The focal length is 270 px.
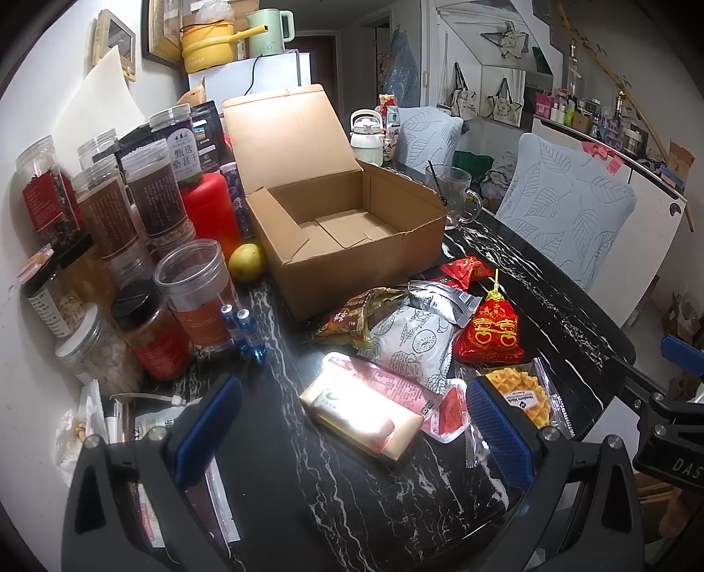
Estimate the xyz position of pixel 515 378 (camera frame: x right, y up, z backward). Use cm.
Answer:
(16.7, -8.2, -22.9)

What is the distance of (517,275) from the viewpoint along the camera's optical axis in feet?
1.279

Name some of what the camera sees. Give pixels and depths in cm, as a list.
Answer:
- empty cardboard box (347, 228): 48.9 cm

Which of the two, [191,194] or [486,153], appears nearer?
[191,194]

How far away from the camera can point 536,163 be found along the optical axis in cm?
63.9

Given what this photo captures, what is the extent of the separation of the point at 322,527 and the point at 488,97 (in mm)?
2901

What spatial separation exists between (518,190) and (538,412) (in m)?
0.790

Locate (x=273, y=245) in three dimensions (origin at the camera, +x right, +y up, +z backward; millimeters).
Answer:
(-89, 59, -297)

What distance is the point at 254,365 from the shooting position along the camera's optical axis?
0.932 feet

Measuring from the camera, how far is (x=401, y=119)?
88.1 cm

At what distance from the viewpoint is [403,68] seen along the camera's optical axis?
1.643 metres

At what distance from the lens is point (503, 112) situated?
1818 millimetres

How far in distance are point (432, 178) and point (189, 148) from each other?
390 mm

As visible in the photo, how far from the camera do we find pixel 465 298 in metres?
0.303

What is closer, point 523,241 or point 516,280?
point 516,280

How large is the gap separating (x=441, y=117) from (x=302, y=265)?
2.702 ft

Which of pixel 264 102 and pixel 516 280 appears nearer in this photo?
pixel 516 280

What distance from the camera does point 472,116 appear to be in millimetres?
1795
